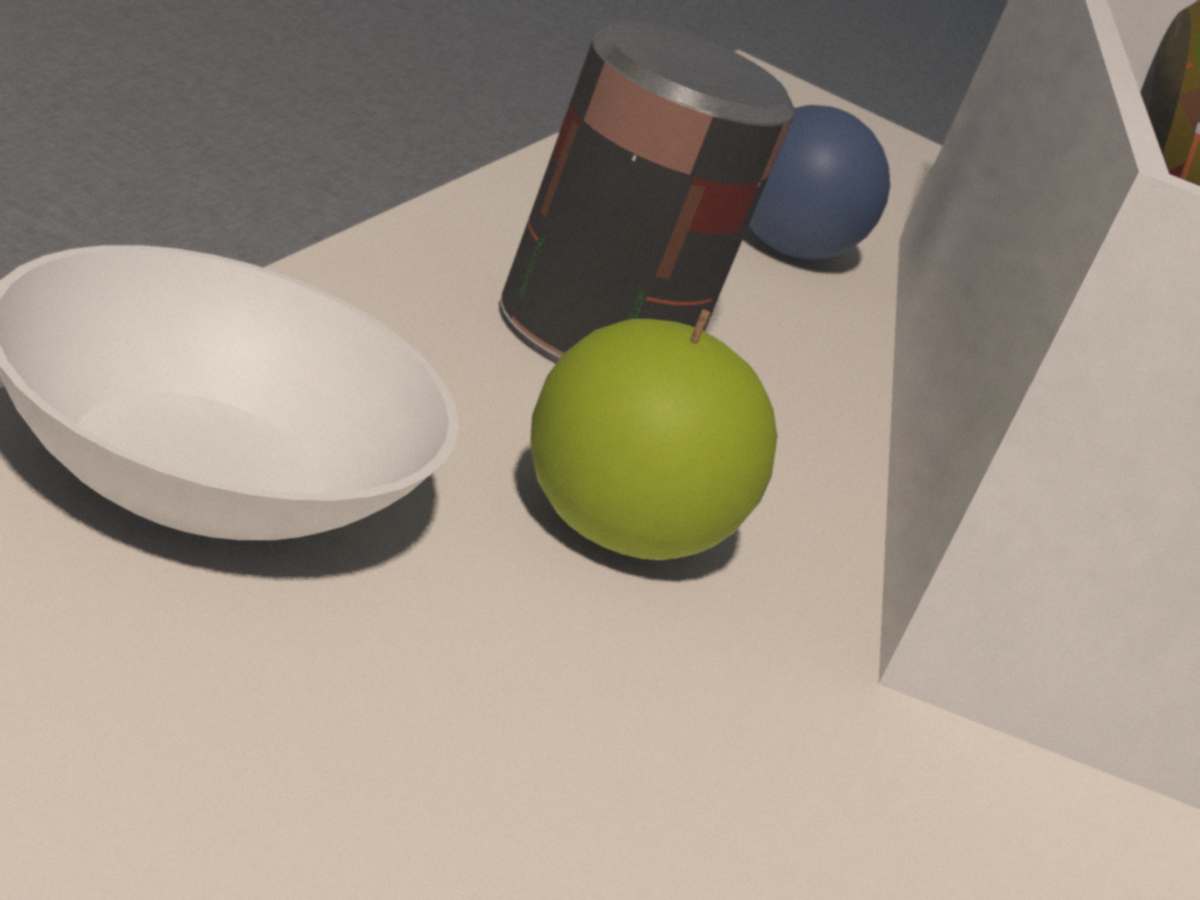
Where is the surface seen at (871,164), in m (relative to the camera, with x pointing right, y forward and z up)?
(0.115, 0.839, 0.121)

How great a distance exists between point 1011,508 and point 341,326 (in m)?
0.205

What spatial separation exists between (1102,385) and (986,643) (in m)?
0.087

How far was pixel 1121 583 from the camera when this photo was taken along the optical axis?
1.838 feet

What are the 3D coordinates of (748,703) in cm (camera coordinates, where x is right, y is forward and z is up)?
(4.2, 55.3, -7.1)

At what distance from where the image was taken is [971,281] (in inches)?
27.46

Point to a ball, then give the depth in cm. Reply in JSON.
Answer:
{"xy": [823, 186], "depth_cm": 83.0}

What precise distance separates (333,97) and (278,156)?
0.868ft

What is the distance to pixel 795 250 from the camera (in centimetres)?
85.3

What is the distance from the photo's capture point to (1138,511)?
55.0 centimetres

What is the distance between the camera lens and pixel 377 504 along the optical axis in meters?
0.517

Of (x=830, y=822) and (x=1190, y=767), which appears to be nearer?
(x=830, y=822)

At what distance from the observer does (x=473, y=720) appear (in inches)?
19.79

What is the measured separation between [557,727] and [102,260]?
0.635 ft

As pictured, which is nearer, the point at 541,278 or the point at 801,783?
the point at 801,783

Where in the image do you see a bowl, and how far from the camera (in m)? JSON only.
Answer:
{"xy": [218, 391], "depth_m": 0.588}

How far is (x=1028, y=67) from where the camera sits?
0.757 metres

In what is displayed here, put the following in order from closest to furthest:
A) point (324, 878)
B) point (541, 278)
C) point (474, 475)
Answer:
point (324, 878)
point (474, 475)
point (541, 278)

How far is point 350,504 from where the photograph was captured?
19.94 inches
